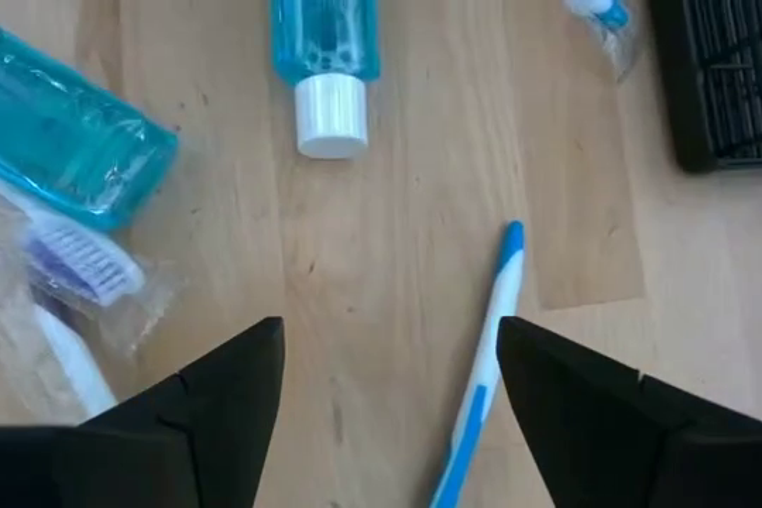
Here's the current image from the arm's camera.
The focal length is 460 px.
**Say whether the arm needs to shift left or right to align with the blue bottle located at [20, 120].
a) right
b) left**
b

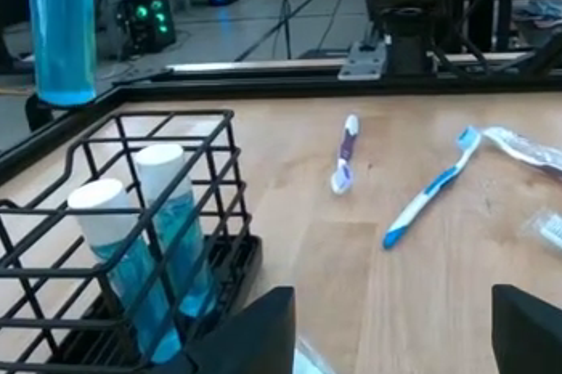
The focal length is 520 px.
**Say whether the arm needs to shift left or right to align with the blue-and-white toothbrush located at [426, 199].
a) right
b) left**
a

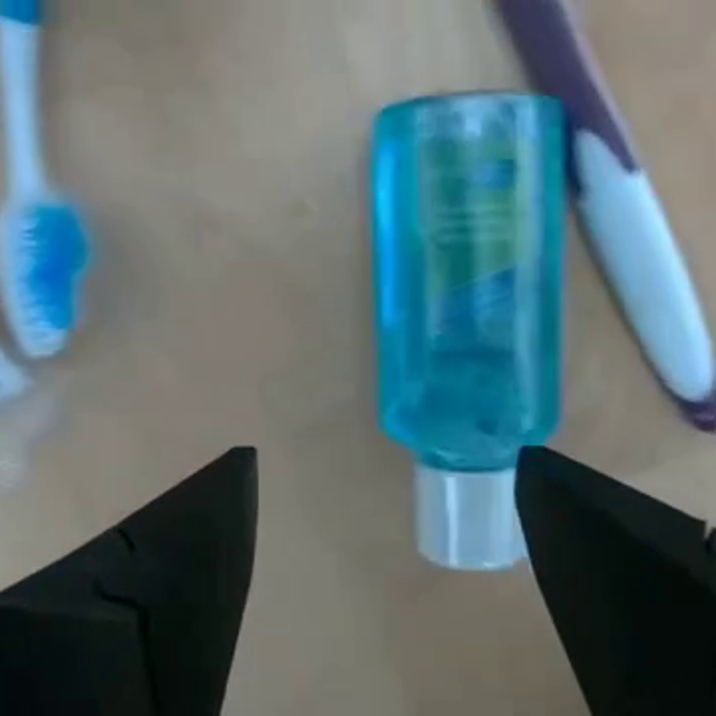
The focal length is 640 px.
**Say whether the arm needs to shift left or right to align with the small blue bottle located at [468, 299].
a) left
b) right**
b

